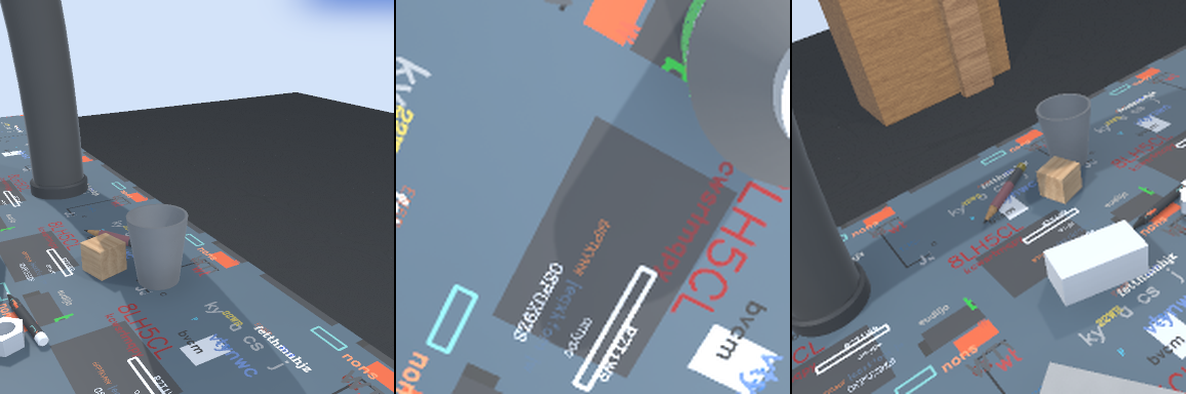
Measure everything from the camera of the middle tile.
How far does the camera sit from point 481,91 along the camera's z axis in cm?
32.4

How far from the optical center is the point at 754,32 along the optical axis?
0.551ft

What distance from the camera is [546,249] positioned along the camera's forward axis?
34.1 centimetres

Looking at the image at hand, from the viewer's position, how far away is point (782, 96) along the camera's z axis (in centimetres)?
14.0
